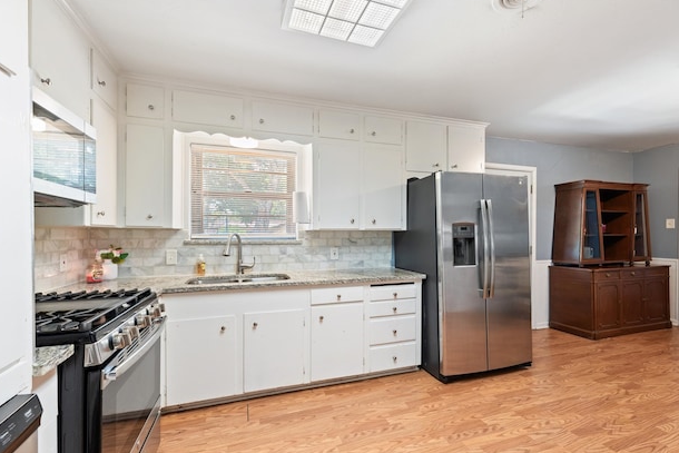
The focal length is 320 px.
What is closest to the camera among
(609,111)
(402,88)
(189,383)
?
(189,383)

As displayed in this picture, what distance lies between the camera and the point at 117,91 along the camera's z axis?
95.4 inches

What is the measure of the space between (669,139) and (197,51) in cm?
564

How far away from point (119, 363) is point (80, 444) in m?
0.28

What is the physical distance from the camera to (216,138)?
2933mm

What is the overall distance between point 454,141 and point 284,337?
257 cm

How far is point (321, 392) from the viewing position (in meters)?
2.56

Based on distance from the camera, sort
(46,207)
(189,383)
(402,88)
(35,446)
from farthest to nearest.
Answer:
(402,88), (189,383), (46,207), (35,446)

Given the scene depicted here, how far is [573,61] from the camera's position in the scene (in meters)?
2.31

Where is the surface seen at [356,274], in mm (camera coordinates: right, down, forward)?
(156, 434, 2928)

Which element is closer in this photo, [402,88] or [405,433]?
[405,433]

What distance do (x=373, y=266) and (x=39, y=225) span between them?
2605 millimetres

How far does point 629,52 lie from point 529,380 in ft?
8.38

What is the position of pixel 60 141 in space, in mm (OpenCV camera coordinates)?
(-1150, -348, 1349)

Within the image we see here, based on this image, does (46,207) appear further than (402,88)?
No

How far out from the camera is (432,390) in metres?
2.58

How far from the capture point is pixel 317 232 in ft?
10.6

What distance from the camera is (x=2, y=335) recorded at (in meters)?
0.74

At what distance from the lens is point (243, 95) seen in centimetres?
273

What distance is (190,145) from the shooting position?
2.89 m

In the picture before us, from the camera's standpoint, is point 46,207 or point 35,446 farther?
point 46,207

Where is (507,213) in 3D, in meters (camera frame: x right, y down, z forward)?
(1.50, -0.12, 2.90)

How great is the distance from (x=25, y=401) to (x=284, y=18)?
1.96 meters
